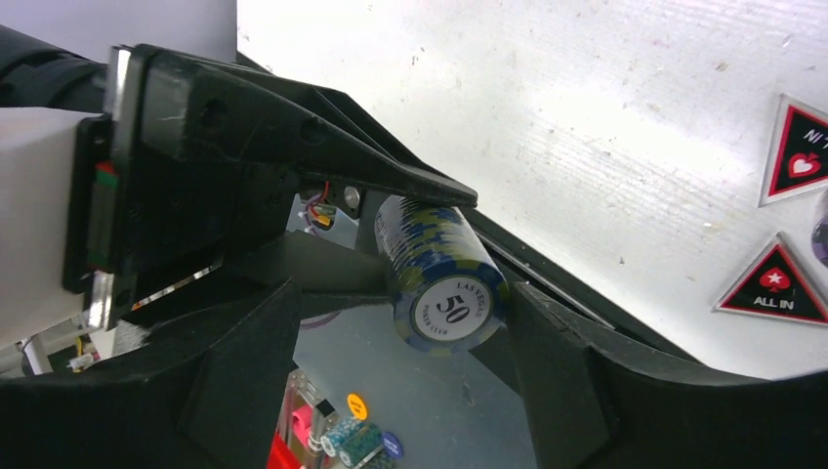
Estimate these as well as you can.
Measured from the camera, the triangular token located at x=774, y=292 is twenty-eight centimetres away.
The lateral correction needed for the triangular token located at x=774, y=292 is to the right.
